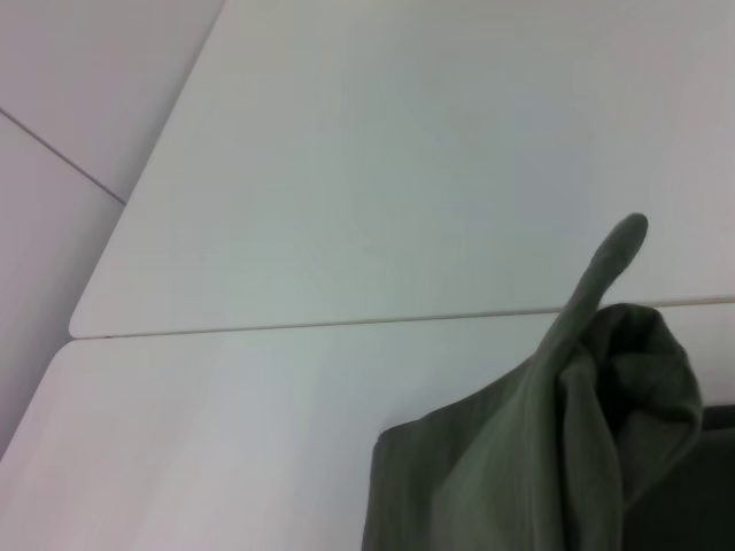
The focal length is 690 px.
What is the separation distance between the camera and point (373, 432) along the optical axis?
1.460 ft

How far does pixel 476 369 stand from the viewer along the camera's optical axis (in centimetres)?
42.7

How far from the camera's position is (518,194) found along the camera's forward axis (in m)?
0.481

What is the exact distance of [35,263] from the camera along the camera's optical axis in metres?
0.754

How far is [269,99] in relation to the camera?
75.0cm

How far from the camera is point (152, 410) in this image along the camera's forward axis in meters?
0.587

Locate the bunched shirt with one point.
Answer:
[541, 436]

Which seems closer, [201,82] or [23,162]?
[23,162]

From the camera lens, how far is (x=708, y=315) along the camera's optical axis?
0.365m

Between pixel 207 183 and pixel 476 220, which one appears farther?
pixel 207 183

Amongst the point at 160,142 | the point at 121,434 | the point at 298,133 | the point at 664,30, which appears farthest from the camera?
the point at 160,142

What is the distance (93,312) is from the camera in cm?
73.0

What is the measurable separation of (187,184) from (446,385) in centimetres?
44.4

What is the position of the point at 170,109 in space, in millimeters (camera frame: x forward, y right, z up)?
(888, -258, 213)

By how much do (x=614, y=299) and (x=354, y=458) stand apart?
0.187 metres

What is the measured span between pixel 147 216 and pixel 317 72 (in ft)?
0.807

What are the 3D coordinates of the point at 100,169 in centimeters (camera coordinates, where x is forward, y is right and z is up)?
(81.7, -31.9, 12.6)

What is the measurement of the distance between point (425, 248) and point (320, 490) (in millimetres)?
182
